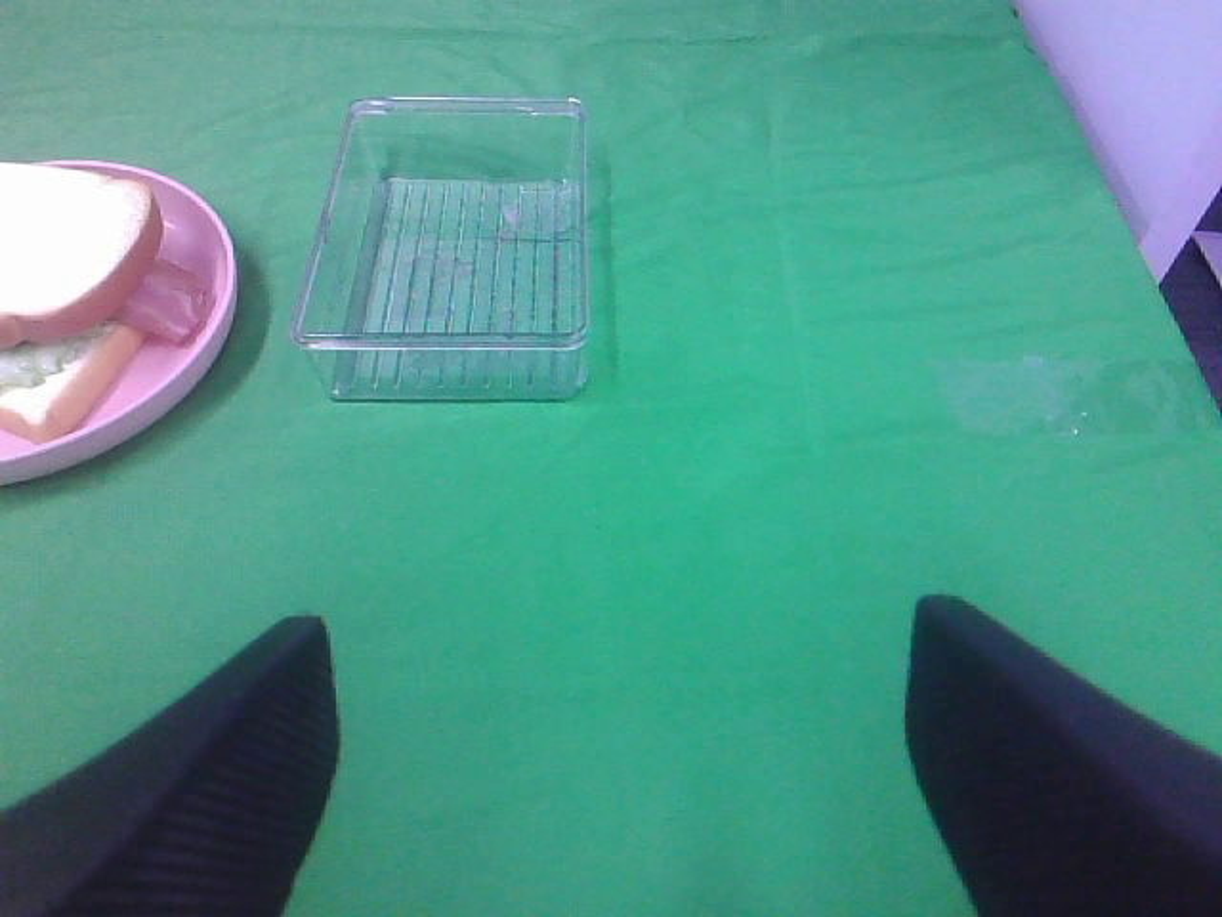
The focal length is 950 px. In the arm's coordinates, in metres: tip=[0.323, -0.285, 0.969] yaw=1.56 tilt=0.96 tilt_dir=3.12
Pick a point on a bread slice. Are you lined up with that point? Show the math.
Bread slice: at (79, 230)
Spot straight below the gripper: below the picture
Gap right in the picture ≈ -0.236 m
Gap up in the picture ≈ 0.286 m
Picture right, in the arm's axes = (cos(yaw), sin(yaw)) = (cos(1.56), sin(1.56)) = (0.011, 1.000)
Picture up, in the arm's axes = (-sin(yaw), cos(yaw)) = (-1.000, 0.011)
Move = gap right × picture right + gap up × picture up = -0.236 × (0.011, 1.000) + 0.286 × (-1.000, 0.011) = (-0.289, -0.233) m
Goal = tip + move = (0.323, -0.285) + (-0.289, -0.233) = (0.034, -0.518) m
Distance to move = √((-0.289)² + (-0.233)²) = 0.371 m
Lined up (within 0.02 m)? 0.371 ≥ 0.02, so no
